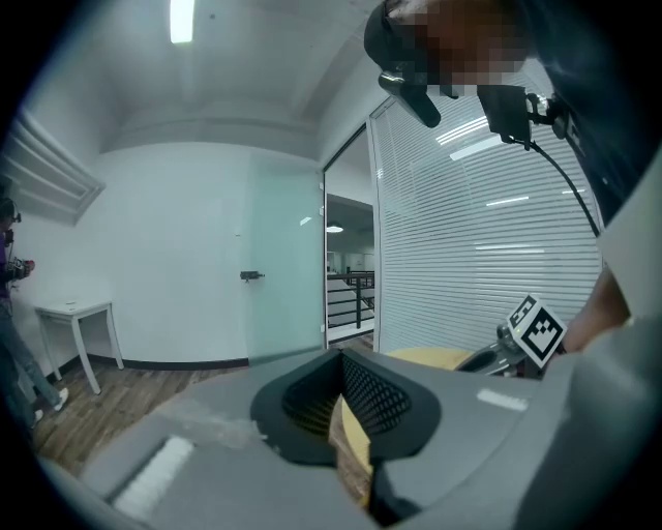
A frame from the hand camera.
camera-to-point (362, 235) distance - 2.6 meters
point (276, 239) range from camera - 1.5 meters
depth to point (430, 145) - 0.6 meters
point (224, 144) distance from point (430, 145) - 2.0 meters
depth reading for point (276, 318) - 1.5 meters
